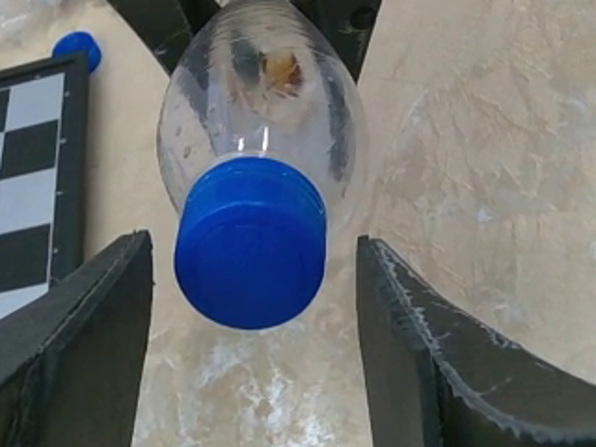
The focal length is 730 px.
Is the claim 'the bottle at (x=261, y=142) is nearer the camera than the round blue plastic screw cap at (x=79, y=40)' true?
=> yes
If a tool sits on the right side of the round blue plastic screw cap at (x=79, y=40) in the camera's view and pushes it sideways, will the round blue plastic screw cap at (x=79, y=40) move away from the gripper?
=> yes
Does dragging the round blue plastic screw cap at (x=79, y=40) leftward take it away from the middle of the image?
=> yes
